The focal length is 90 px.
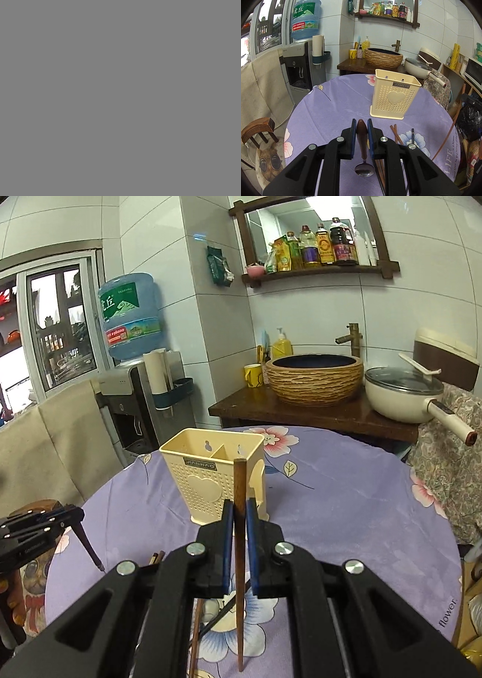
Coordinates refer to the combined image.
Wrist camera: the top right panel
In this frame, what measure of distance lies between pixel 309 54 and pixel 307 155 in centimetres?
73.8

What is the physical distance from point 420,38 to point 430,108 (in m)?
0.97

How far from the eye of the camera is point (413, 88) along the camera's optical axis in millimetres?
240

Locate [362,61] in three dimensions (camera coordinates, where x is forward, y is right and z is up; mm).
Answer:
(906, 9, 369)

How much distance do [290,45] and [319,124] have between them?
71.6 cm

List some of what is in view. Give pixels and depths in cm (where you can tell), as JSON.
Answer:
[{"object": "purple floral cloth", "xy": [334, 102], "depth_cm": 37.1}, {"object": "white lidded pan", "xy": [418, 67], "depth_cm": 62.0}, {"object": "cream perforated utensil holder", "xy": [393, 96], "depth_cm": 26.7}, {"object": "wooden chair", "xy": [257, 131]}, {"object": "woven basin", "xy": [383, 58], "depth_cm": 68.7}, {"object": "spoon", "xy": [362, 143], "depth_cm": 11.9}]

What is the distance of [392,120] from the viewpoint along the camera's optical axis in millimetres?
322

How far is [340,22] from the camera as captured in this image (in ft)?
1.94

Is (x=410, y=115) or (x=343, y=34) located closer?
(x=410, y=115)

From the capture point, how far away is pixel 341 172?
0.17 meters

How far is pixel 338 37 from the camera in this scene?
676 millimetres

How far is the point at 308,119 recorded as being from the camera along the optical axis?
0.941 feet

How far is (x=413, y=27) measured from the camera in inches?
28.58

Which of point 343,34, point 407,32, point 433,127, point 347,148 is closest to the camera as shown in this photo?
point 347,148

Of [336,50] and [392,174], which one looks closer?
[392,174]

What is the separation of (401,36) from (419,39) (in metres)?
0.24

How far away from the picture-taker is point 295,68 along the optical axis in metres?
0.65

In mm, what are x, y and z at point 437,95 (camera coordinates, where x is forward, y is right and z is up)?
(688, 744, 22)
